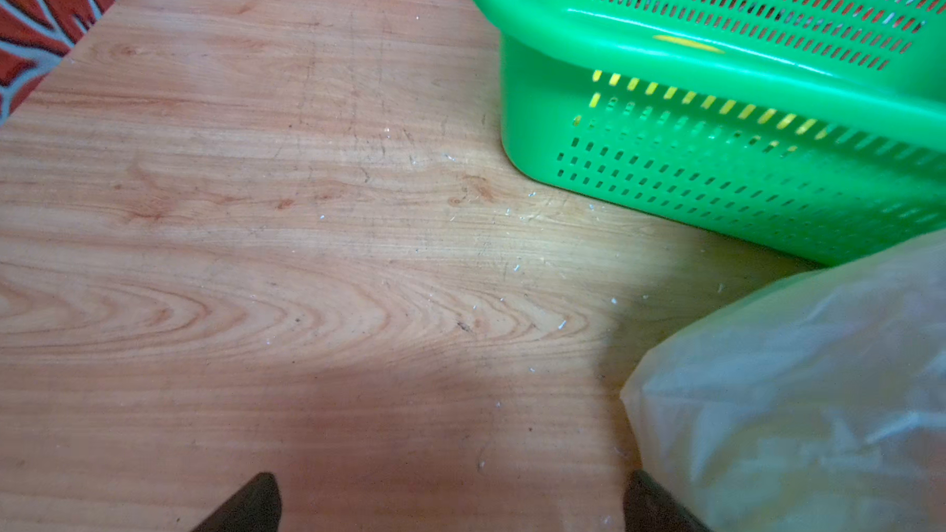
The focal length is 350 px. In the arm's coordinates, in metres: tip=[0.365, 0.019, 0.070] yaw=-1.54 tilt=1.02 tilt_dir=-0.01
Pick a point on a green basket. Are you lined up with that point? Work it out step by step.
Green basket: at (688, 145)
Spot straight below the gripper: (438, 502)
Error right in the image: about 0.109 m
Error up in the image: about 0.128 m
Image right, in the arm's axes = (cos(yaw), sin(yaw)) = (cos(-1.54), sin(-1.54)) = (0.031, -1.000)
Image up, in the arm's axes = (-sin(yaw), cos(yaw)) = (1.000, 0.031)
Move = error right * image right + error up * image up = 0.109 * (0.031, -1.000) + 0.128 * (1.000, 0.031) = (0.131, -0.105) m
Goal = tip + move = (0.365, 0.019) + (0.131, -0.105) = (0.496, -0.086) m
Length of the move = sqrt(0.131^2 + (-0.105)^2) = 0.168 m
Lined up (within 0.02 m)? 0.168 >= 0.02, so no
